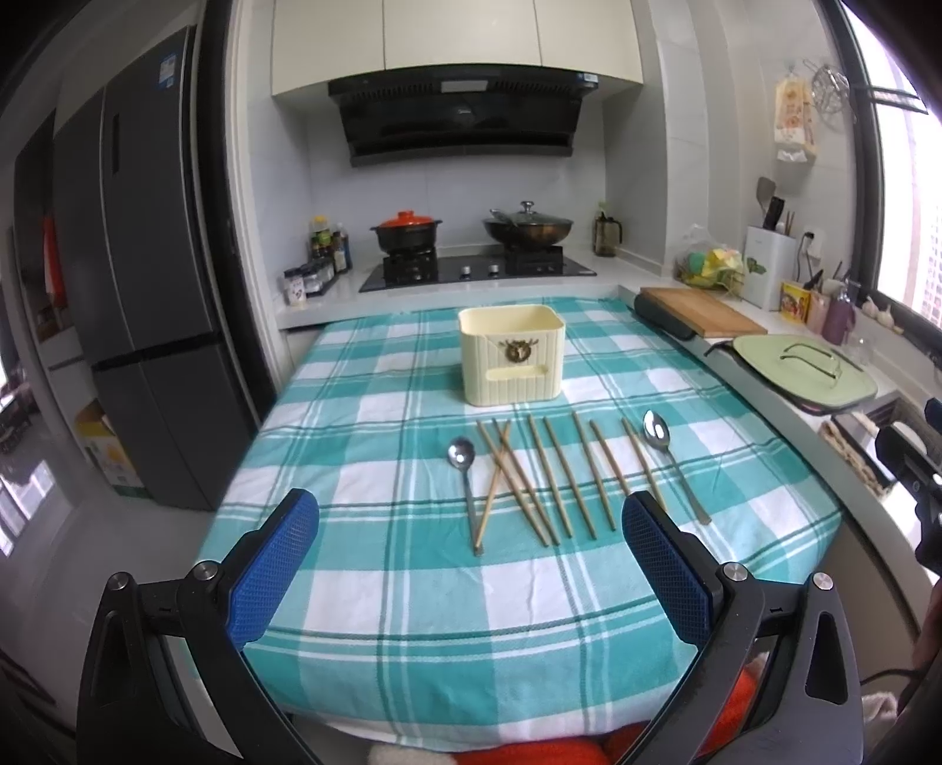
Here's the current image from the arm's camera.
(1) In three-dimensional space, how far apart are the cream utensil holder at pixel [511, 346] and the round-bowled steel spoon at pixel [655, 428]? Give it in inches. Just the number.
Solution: 9.5
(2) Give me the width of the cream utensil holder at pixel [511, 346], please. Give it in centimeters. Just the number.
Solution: 15.4
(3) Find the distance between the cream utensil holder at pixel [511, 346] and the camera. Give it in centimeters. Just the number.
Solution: 52.4
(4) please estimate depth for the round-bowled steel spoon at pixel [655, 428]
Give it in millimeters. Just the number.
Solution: 464
